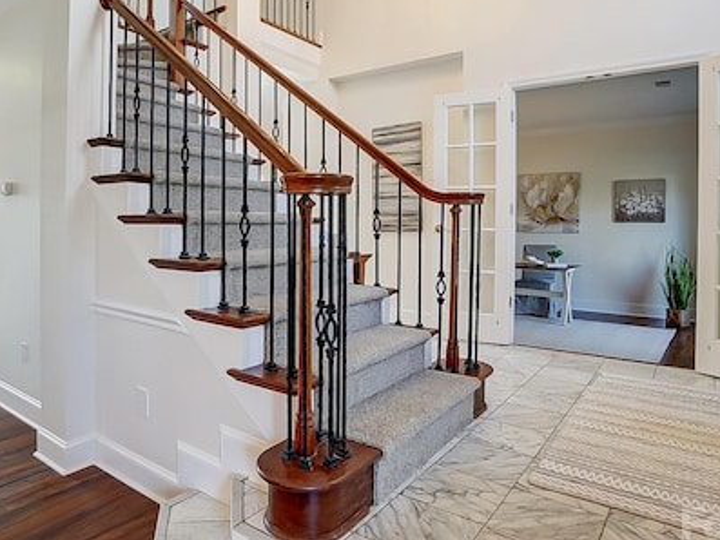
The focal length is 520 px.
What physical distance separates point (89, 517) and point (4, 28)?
3133 millimetres

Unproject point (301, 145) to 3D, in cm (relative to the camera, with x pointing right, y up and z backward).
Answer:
(-64, 133, -546)

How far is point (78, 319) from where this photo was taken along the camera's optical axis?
2488 millimetres

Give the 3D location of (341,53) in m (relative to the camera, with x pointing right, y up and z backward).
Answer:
(-0.20, 2.21, -5.19)

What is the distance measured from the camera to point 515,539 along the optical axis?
1810mm

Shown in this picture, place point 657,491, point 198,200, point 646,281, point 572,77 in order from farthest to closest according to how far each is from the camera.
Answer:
1. point 646,281
2. point 572,77
3. point 198,200
4. point 657,491

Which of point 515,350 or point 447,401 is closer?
point 447,401

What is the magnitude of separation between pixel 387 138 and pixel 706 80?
2.50 metres

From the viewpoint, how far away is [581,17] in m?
4.14

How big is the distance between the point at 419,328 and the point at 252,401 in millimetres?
1161

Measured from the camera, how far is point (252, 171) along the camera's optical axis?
12.9ft

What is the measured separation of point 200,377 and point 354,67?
3927 millimetres

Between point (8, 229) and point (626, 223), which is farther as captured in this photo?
point (626, 223)

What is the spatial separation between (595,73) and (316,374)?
3.43m

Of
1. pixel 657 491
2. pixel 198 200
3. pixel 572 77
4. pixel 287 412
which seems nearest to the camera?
pixel 287 412

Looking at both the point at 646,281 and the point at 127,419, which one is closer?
the point at 127,419

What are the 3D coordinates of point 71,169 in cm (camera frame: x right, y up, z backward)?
(-144, 50, -240)

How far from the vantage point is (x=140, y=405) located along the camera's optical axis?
2.39 metres

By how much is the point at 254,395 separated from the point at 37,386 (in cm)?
197

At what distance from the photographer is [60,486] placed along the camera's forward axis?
2.40 meters

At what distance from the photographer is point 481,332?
4663mm

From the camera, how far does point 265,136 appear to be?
183 centimetres

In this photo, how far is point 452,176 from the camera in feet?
15.5
